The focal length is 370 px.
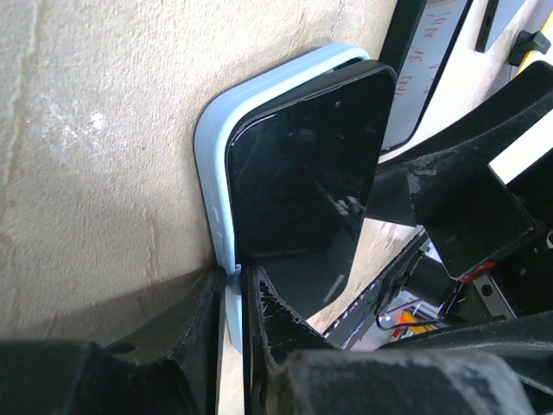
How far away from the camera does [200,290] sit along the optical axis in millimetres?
112

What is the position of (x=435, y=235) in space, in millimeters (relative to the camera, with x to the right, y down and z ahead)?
(91, 16, 217)

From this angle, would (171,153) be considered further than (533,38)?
No

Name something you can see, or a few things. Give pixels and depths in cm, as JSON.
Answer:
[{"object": "phone", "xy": [306, 164], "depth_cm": 12.7}]

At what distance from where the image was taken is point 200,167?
0.111m

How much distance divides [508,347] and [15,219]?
6.02 inches

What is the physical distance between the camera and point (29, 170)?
73 millimetres

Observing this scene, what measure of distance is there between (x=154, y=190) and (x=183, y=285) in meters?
0.047

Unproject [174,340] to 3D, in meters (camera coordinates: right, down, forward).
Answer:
(-0.021, 0.027, 0.075)

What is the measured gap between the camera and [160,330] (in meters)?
0.081

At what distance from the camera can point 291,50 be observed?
126mm

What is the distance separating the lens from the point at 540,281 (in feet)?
0.602

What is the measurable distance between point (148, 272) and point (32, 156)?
0.182ft

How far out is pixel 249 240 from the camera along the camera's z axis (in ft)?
0.438

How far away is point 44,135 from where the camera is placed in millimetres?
72

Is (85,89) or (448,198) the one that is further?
(448,198)

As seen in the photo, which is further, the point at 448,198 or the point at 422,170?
the point at 448,198

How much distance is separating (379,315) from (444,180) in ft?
1.304
